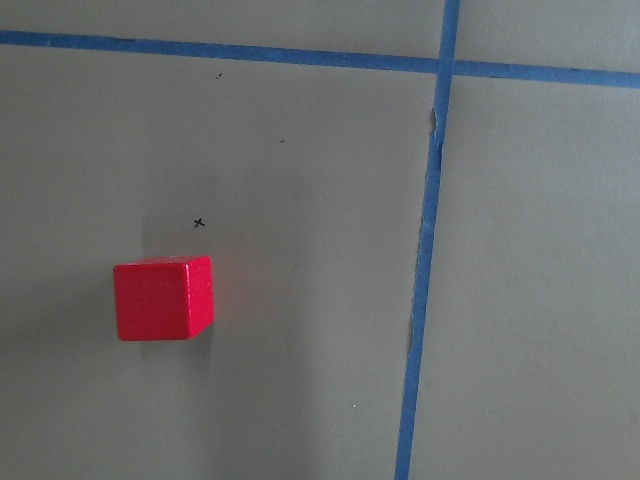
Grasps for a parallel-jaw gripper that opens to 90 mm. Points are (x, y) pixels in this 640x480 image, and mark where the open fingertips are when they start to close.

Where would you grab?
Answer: [[109, 295], [233, 298]]

